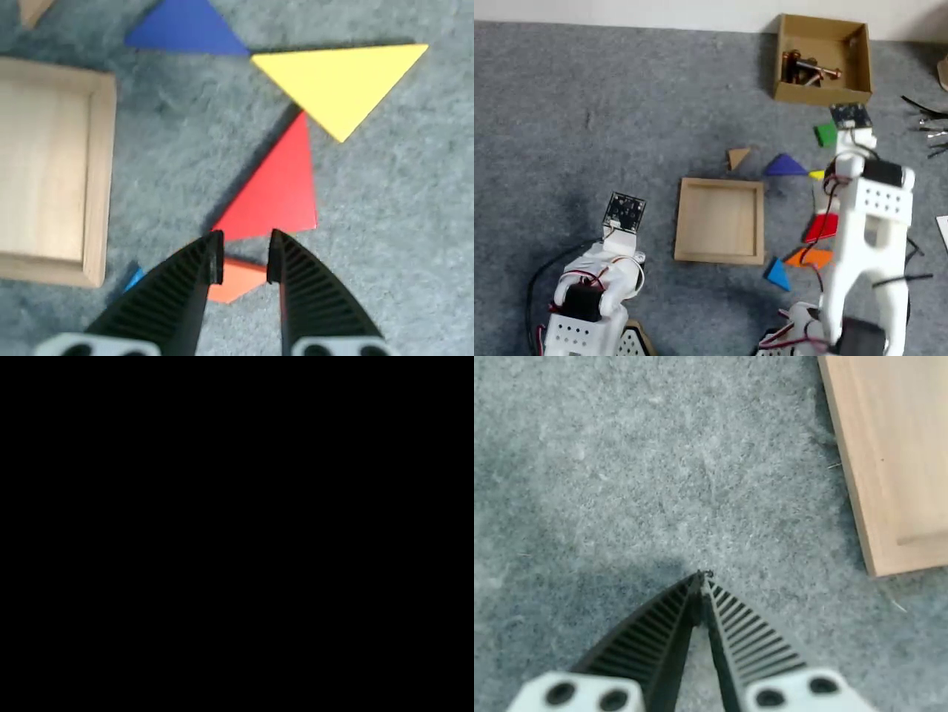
Depth of the yellow triangle @ (344, 73) from the viewer in inches?
7.1 inches
Report the point-to-point distance between pixel (450, 109) and the red triangle @ (274, 192). Measure in inches.
4.5 inches
What's the camera depth reading for the red triangle @ (274, 192) in inches?
7.5 inches
What's the depth of pixel (51, 150) in this frame in inches?
7.4 inches
